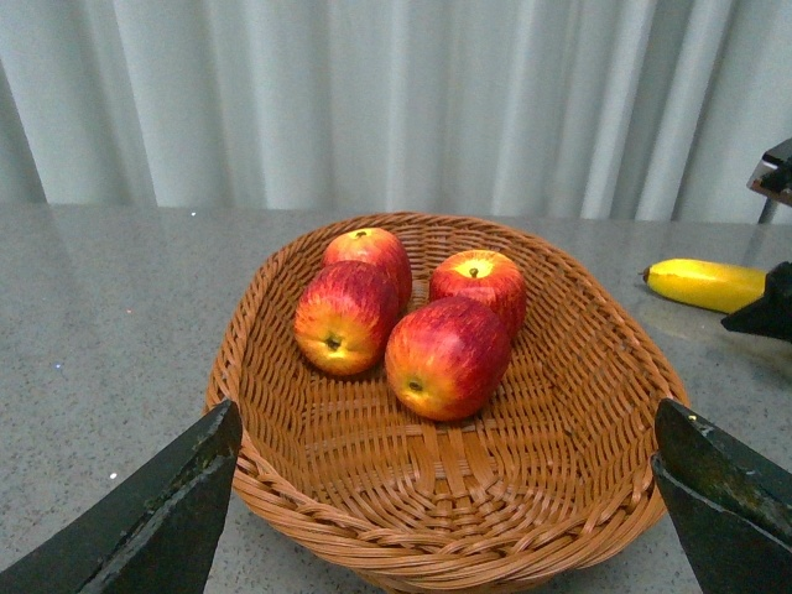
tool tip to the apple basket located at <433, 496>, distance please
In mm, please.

165 mm

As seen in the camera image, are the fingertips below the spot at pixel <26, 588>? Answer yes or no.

no

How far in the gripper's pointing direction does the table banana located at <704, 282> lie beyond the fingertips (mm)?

309 mm

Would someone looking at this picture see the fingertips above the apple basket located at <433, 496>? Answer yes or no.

yes

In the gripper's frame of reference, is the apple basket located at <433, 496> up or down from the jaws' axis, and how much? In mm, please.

down 139 mm

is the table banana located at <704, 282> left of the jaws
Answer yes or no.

no

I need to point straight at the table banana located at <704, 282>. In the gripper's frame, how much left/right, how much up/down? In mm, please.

right 266 mm / down 132 mm

